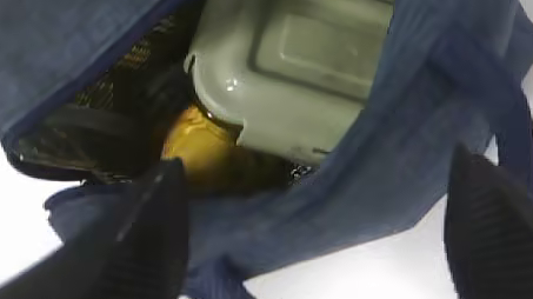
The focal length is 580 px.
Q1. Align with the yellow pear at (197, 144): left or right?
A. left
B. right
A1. A. left

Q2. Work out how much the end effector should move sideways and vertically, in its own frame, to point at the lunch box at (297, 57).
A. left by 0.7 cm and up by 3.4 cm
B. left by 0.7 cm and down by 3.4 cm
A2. B. left by 0.7 cm and down by 3.4 cm

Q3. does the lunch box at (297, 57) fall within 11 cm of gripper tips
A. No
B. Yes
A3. A. No

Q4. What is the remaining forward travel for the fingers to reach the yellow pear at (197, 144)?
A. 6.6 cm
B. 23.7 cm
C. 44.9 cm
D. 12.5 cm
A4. D. 12.5 cm

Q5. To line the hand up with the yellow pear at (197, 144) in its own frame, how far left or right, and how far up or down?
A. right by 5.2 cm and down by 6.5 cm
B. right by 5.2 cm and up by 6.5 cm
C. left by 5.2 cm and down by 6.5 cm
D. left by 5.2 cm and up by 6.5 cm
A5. C. left by 5.2 cm and down by 6.5 cm

